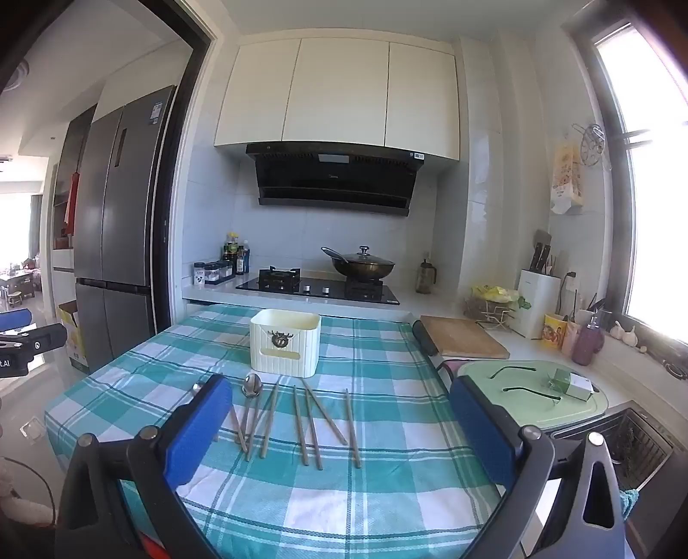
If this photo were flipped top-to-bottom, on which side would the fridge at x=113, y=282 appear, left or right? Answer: Left
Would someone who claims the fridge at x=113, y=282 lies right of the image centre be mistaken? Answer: Yes
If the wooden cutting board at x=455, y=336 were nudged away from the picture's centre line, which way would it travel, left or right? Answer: Right
